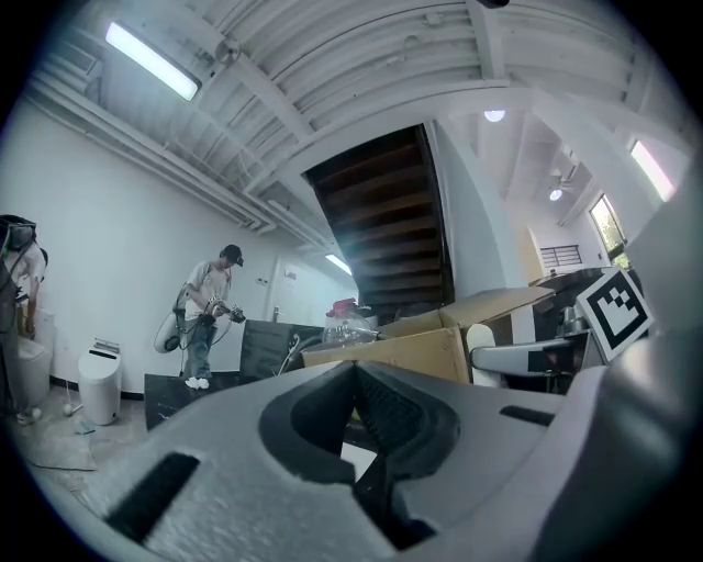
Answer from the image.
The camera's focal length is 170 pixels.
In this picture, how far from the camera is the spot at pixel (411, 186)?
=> About 5.1 ft.
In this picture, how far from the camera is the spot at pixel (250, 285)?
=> About 7.9 ft.
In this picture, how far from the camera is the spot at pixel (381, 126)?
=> About 3.6 ft.
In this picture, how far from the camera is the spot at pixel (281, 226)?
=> About 8.6 ft.
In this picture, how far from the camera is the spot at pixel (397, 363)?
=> About 1.3 ft.
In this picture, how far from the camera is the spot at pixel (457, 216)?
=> About 4.2 ft.
